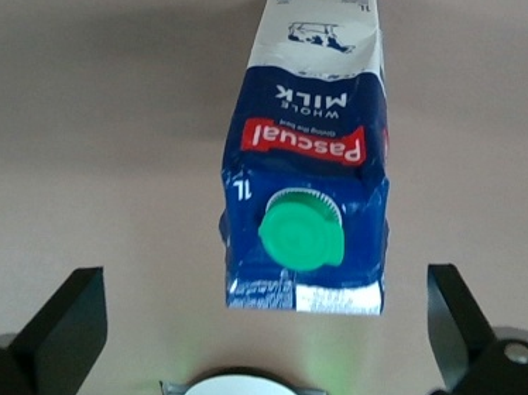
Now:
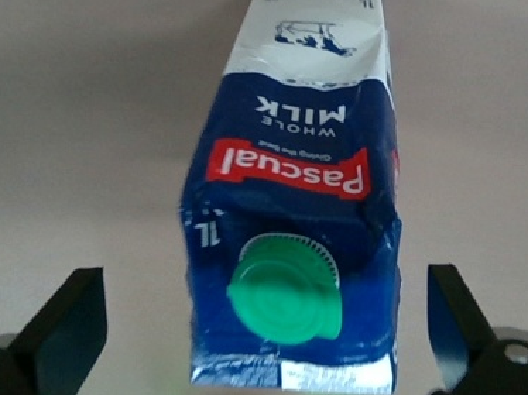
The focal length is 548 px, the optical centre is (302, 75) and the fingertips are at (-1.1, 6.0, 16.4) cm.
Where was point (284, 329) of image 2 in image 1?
[300, 259]
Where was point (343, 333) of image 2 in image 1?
[344, 263]
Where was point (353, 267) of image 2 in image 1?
[352, 214]
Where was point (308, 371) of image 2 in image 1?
[316, 295]
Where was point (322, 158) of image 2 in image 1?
[329, 134]
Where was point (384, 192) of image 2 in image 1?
[376, 160]
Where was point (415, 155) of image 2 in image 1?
[406, 136]
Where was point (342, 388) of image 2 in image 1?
[342, 309]
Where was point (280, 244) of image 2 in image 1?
[297, 197]
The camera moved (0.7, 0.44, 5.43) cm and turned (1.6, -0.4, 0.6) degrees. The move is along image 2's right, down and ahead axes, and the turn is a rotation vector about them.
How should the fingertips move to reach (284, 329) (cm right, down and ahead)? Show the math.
In image 1: (300, 259)
Lens distortion: small
Corrected for the turn = (300, 259) rotated by (-1.6, 0.4, -0.6) degrees = (306, 276)
Parallax in y = 276 - 329 = -53 px
Pixels from centre = 276 - 75 = 201 px
Depth = (focal length * move down - pixels from centre * move ahead) / parallax = (548 * 0.44 - 201 * 5.43) / (-53) = (241.12 - 1091.43) / (-53) = -850.31 / (-53) = 16.0 cm
Right of the camera = (x - centre x) * depth / focal length = (284 - 302) * 16.0 / 548 = -0.5 cm
Down from the camera = (y - centre y) * depth / focal length = (329 - 75) * 16.0 / 548 = 7.4 cm
From the fingertips = (right, down, depth) - fingertips = (-0.5, 7.4, 16.0) - (-1.1, 6.0, 16.4) = (0.6, 1.4, -0.4) cm
Would closing now pinch that exact spot? maybe
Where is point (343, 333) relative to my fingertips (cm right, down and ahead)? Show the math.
In image 1: (344, 263)
Lens distortion: small
Corrected for the turn = (344, 263) rotated by (-1.6, 0.4, -0.6) degrees = (350, 280)
Parallax in y = 280 - 333 = -53 px
Pixels from centre = 280 - 75 = 205 px
Depth = (focal length * move down - pixels from centre * move ahead) / parallax = (548 * 0.44 - 205 * 5.43) / (-53) = (241.12 - 1113.15) / (-53) = -872.03 / (-53) = 16.5 cm
Right of the camera = (x - centre x) * depth / focal length = (343 - 302) * 16.5 / 548 = 1.2 cm
Down from the camera = (y - centre y) * depth / focal length = (333 - 75) * 16.5 / 548 = 7.8 cm
From the fingertips = (right, down, depth) - fingertips = (1.2, 7.8, 16.5) - (-1.1, 6.0, 16.4) = (2.3, 1.8, 0.1) cm
Would closing now pinch that exact spot? no
